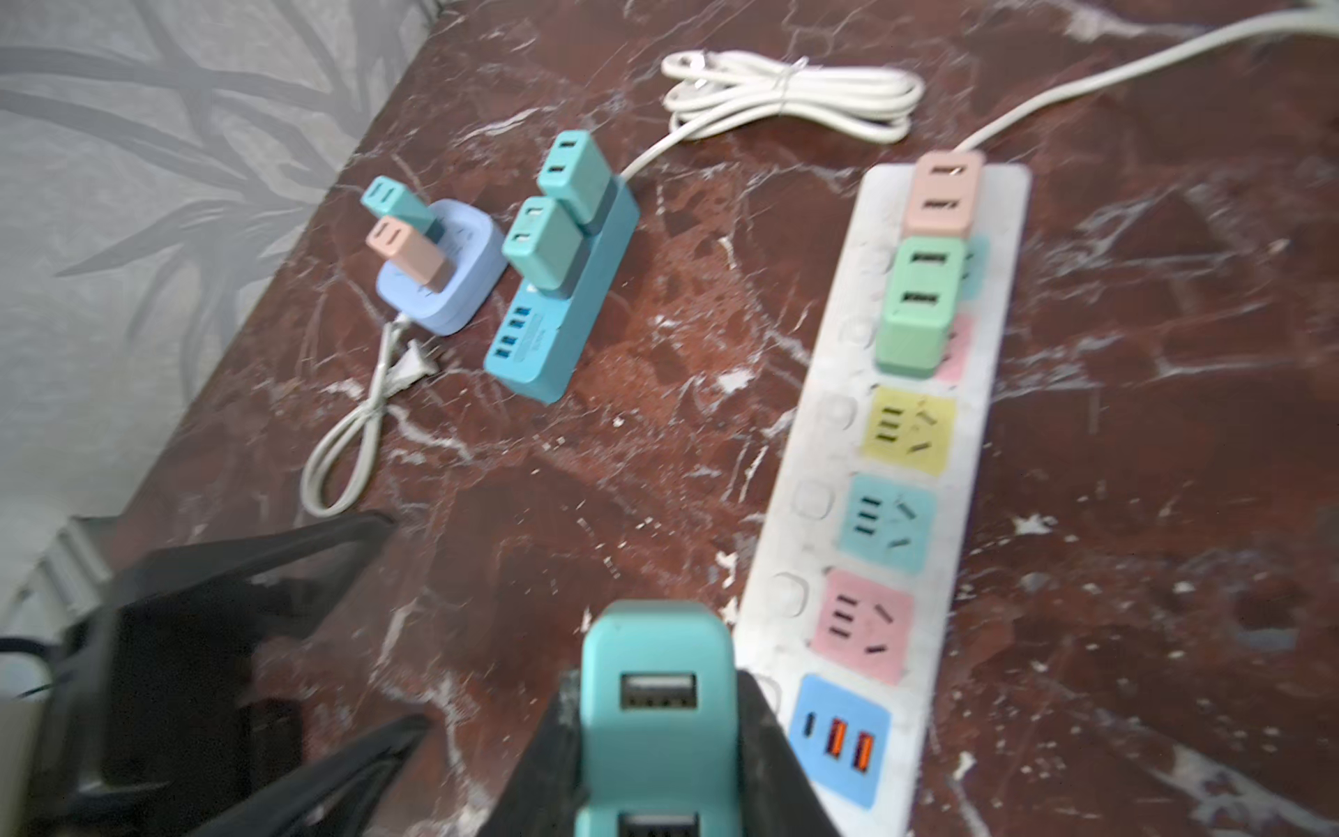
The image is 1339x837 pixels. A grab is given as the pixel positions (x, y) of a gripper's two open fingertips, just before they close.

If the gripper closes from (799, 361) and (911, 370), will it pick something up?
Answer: No

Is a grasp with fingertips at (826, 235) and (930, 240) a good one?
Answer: No

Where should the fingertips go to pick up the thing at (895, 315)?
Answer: [[868, 276], [983, 286]]

